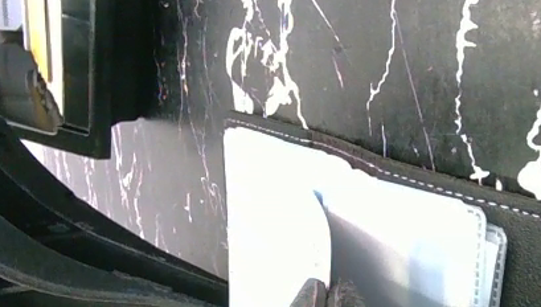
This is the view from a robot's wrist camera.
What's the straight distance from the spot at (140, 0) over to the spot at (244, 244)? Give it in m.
It's about 0.160 meters.
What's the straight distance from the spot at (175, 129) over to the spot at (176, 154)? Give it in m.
It's about 0.013 meters.
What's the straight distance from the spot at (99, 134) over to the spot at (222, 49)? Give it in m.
It's about 0.112 meters.
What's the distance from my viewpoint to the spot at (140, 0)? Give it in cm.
The spot at (140, 0) sits about 31.8 centimeters away.
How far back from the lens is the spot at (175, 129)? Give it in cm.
It's about 31.1 centimeters away.
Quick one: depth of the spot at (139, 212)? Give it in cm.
I'd say 39.2 centimeters.
